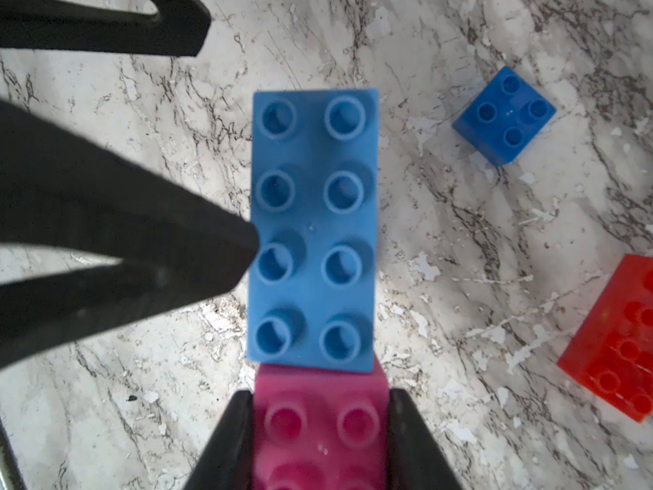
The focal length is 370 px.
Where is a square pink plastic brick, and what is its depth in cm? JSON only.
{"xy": [320, 414], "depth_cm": 8.0}
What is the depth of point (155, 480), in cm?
21.7
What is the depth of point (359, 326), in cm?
8.4
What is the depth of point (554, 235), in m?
0.191
